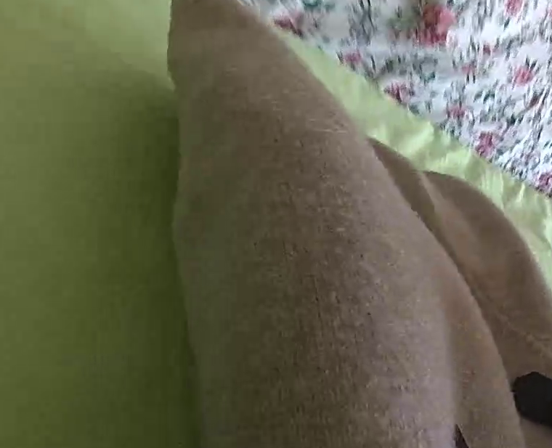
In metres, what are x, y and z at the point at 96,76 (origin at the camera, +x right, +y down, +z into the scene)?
(-0.103, -0.087, 0.234)

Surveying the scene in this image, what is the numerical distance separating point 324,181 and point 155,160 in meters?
0.128

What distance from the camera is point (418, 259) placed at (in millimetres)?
118

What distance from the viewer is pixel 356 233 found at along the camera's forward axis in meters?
0.109

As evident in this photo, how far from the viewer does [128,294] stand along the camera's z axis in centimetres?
17.1

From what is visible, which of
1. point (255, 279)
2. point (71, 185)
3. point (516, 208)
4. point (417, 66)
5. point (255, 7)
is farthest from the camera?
point (516, 208)

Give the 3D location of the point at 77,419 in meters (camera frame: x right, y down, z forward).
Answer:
(-0.069, 0.061, 0.130)

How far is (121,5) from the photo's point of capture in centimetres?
27.7

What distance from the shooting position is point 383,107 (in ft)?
1.328

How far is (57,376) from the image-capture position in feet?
0.446

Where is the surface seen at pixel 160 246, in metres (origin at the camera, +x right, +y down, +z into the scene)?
(-0.051, 0.008, 0.193)

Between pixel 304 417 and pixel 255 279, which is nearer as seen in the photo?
pixel 304 417

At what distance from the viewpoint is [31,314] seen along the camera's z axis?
14.3 centimetres

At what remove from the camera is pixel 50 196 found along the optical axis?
0.175m

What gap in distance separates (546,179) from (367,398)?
610mm

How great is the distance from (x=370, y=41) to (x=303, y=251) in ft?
1.142

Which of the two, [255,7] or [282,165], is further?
[255,7]

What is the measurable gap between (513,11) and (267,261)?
1.387 feet

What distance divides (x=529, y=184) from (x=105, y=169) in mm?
566

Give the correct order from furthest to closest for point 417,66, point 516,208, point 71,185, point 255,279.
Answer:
point 516,208 → point 417,66 → point 71,185 → point 255,279

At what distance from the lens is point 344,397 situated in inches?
3.31

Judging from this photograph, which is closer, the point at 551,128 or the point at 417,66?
the point at 417,66

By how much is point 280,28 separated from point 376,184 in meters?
0.300
